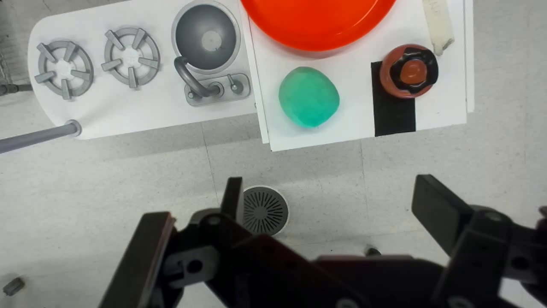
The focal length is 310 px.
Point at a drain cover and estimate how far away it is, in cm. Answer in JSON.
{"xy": [267, 211], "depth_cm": 126.6}
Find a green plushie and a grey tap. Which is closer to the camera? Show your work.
Green plushie: at (309, 98), depth ≈ 32.6 cm
Grey tap: at (201, 90), depth ≈ 61.1 cm
Depths: 32.6 < 61.1
Closer: green plushie
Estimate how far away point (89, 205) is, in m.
1.33
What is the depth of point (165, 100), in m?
0.76
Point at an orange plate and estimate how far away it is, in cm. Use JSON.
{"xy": [318, 40], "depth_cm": 35.4}
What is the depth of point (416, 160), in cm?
121.8
